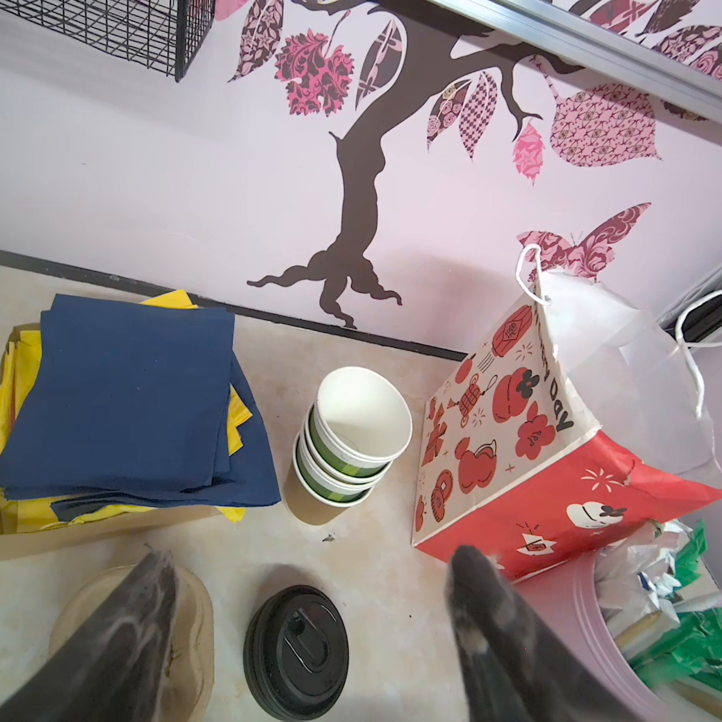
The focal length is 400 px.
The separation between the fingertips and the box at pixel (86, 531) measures 33.3 centimeters.
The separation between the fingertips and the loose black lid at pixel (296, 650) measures 29.9 centimeters.
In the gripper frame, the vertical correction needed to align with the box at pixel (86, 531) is 20.3 centimeters down.
